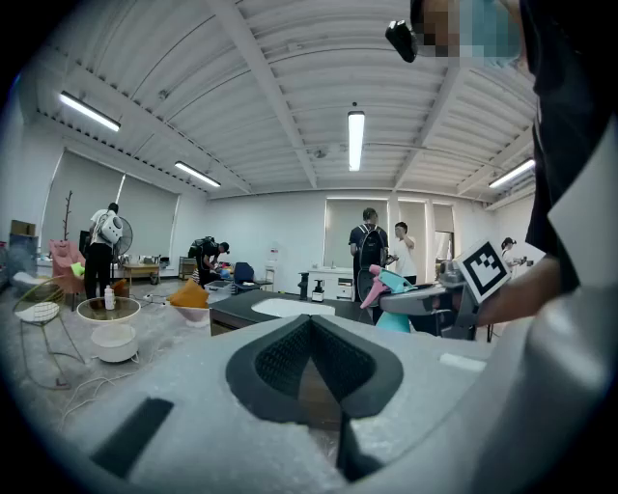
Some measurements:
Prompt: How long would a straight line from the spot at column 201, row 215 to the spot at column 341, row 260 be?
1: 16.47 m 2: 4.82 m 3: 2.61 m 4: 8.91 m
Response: 2

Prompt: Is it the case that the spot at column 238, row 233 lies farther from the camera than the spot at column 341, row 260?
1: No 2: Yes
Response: 2

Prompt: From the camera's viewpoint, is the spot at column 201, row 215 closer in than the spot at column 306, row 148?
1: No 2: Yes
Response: 1

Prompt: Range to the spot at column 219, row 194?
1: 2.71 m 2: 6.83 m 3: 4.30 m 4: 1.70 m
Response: 3

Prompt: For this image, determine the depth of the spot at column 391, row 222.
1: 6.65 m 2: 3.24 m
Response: 2

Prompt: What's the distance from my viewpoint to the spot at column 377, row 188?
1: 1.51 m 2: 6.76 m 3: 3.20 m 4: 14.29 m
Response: 3

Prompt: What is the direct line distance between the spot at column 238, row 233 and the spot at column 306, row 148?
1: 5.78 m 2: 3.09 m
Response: 2

